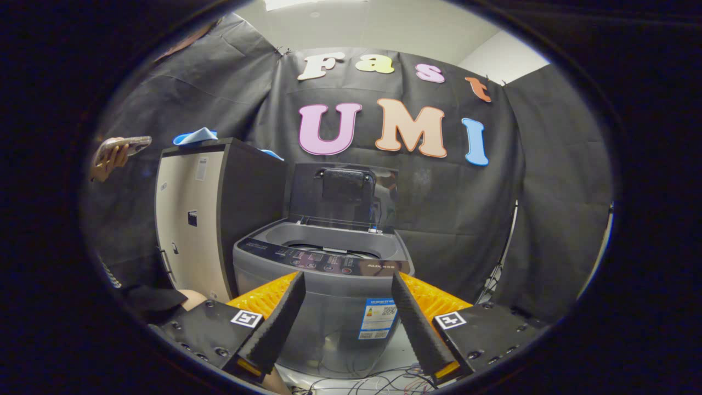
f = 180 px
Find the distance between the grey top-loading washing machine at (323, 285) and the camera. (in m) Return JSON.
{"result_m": 0.233}
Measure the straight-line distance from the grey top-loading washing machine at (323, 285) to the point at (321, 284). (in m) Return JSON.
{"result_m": 0.004}
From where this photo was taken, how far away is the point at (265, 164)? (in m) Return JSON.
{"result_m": 0.405}
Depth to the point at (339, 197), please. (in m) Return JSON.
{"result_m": 0.557}
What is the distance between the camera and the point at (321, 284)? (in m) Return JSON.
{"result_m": 0.233}
